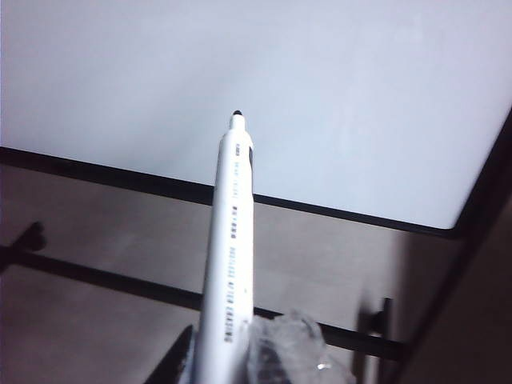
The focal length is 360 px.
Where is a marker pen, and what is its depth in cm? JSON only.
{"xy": [228, 240], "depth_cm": 11.1}
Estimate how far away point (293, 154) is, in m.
0.47
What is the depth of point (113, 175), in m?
0.58
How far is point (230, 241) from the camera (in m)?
0.11
